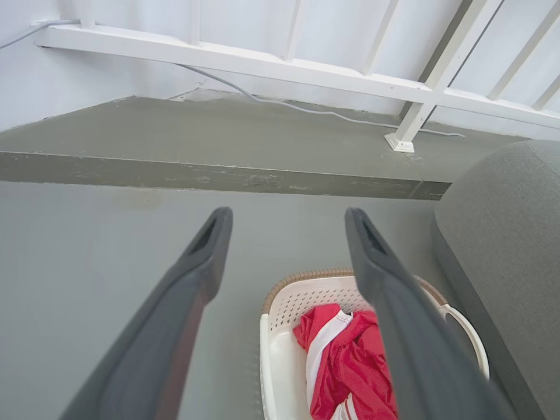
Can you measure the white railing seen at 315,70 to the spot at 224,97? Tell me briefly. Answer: My estimate is 300 mm.
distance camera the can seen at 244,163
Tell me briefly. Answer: This photo doesn't show any can.
